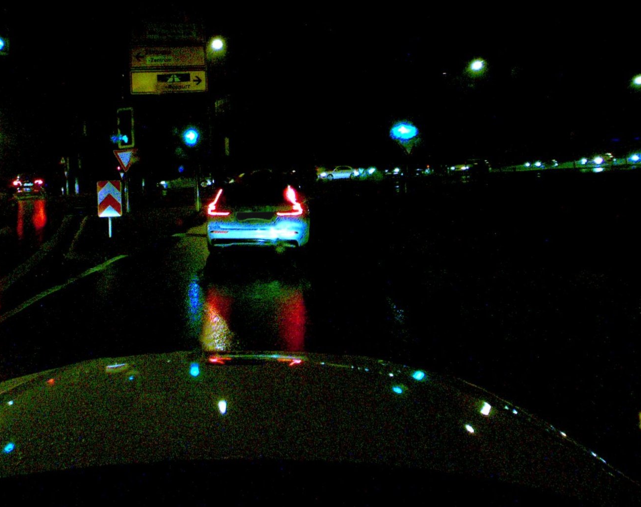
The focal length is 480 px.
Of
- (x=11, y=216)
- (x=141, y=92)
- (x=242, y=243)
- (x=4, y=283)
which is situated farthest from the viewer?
(x=141, y=92)

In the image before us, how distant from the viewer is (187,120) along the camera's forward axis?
35.3 meters

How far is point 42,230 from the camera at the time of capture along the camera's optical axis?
1160cm

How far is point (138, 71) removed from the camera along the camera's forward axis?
45.3 ft

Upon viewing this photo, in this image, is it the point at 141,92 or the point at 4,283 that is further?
the point at 141,92

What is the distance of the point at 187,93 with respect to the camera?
1638cm

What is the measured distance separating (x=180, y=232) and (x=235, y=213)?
408 centimetres

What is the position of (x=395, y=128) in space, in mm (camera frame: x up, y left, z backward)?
(4516, -2626, -18014)

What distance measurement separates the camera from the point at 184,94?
16.6 m

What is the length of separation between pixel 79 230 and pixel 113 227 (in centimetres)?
104

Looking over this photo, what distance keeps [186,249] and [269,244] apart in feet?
7.00

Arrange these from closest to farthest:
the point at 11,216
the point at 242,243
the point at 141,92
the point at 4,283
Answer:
the point at 4,283 < the point at 242,243 < the point at 11,216 < the point at 141,92

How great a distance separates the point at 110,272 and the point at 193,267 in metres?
1.31

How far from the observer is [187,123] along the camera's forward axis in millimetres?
35284

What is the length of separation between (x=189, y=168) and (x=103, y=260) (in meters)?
43.6

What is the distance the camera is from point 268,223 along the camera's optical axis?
7.74 meters

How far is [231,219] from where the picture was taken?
7741 millimetres

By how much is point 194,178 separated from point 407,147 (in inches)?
979

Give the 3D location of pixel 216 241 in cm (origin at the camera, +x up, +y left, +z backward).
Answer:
(16, 172, -776)

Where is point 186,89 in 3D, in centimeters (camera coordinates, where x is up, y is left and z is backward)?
(513, 430, -1439)

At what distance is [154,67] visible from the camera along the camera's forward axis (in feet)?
45.8

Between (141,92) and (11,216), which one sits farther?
(141,92)
